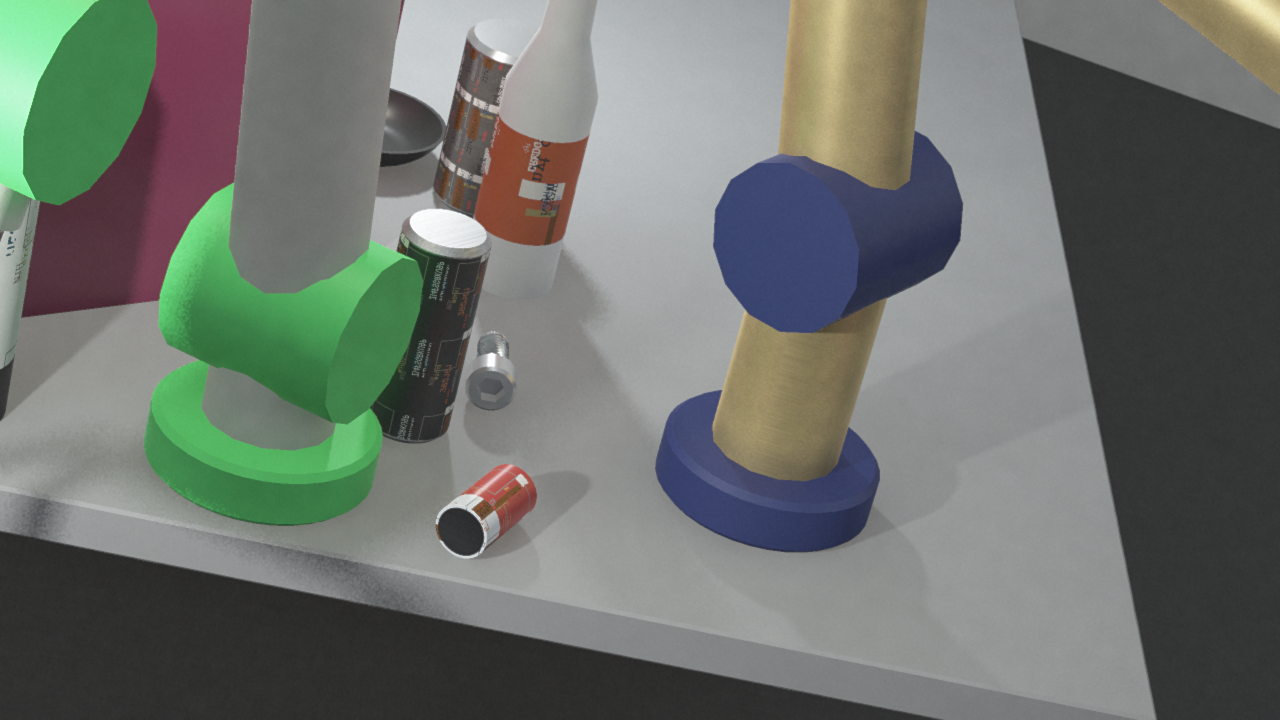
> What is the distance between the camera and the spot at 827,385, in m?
2.00m
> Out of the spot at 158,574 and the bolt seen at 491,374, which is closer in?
the bolt seen at 491,374
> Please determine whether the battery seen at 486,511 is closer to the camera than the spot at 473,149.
yes
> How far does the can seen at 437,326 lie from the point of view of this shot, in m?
2.00m
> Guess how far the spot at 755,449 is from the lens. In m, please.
2.03m
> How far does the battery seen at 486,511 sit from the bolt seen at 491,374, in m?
0.16m
